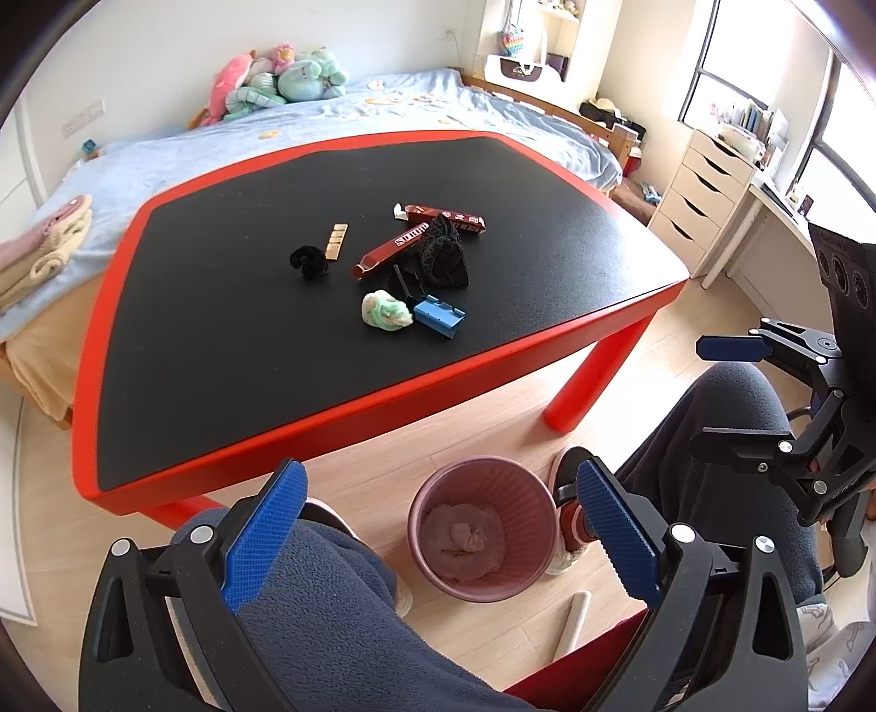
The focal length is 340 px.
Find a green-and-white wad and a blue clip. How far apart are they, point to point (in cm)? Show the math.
Green-and-white wad: at (386, 311), depth ≈ 23.0 cm
Blue clip: at (438, 318), depth ≈ 23.1 cm
Difference across the image ≈ 3.6 cm
Depth difference = 23.1 - 23.0 = 0.1 cm
Distance = √(difference across the image² + depth difference²) = √(3.6² + 0.1²) = 3.6 cm
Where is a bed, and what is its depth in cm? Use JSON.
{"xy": [384, 110], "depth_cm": 85.1}
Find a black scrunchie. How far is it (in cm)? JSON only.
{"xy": [310, 263], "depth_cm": 25.4}
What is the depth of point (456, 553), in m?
0.54
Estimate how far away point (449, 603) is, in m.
0.51
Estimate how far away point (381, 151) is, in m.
0.45
